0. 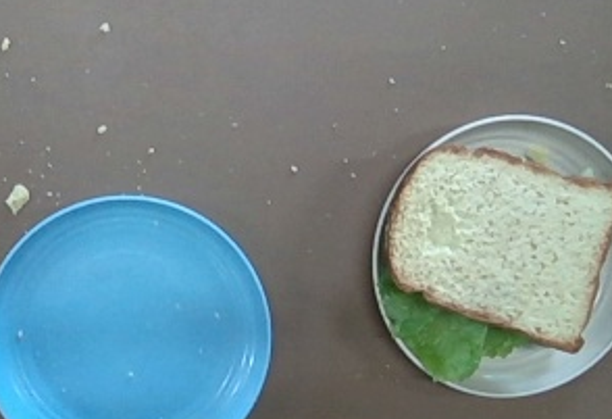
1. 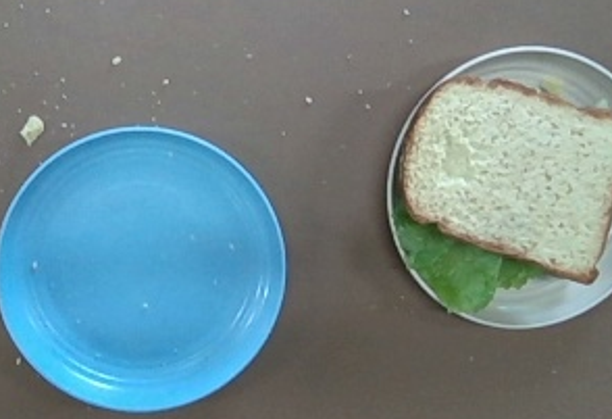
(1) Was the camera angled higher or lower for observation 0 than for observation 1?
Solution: Higher
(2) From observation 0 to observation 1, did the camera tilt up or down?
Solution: Down
